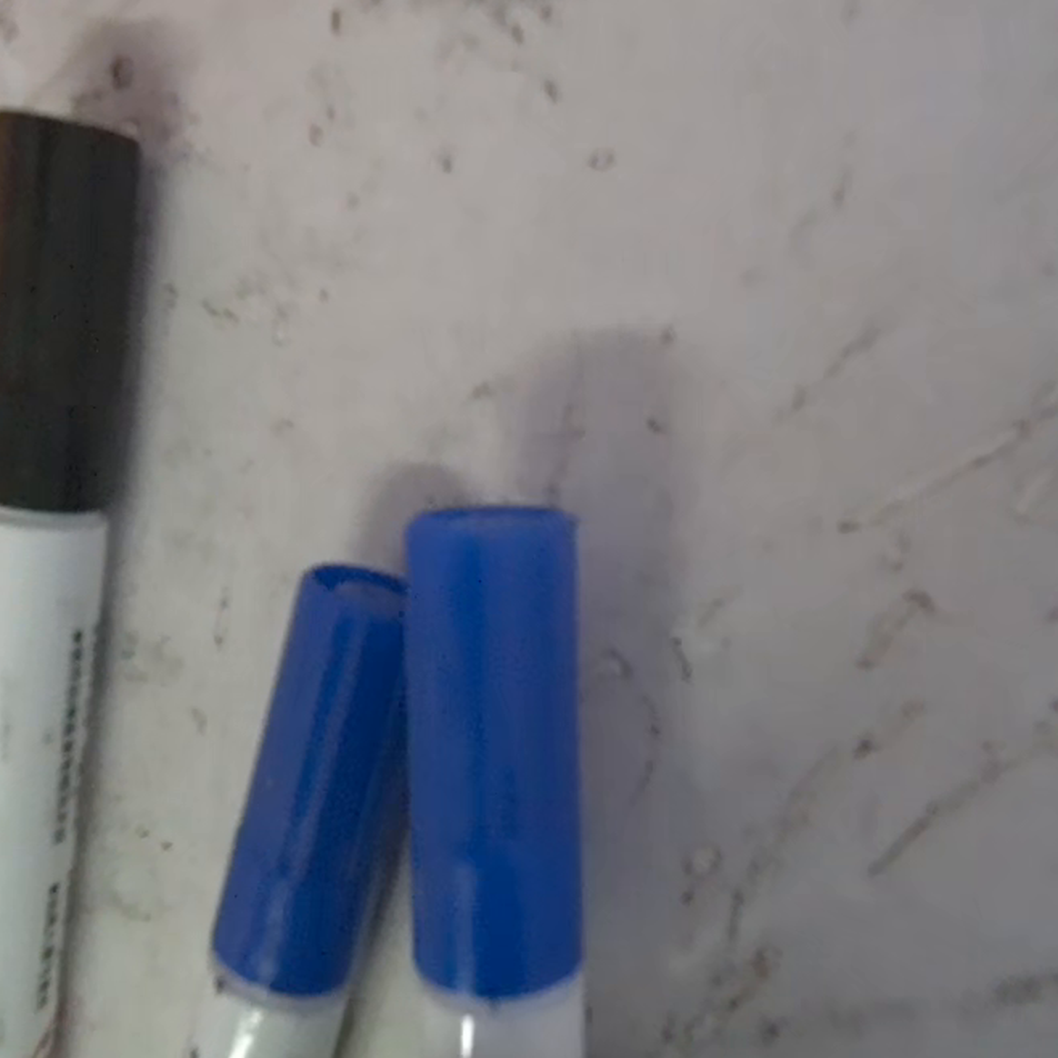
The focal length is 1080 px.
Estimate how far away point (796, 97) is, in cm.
8.3
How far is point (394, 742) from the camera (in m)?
0.094
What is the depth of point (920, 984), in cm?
8.5
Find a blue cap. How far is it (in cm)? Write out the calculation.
Location: (338, 709)
Edges: (274, 990), (377, 572)
Apparent span = √((377 - 274)² + (990 - 572)²) = 431 px
Actual span ≈ 3.6 cm
Depth = focal length × actual span / apparent span = 1080 × 3.6 / 431 = 9.0 cm
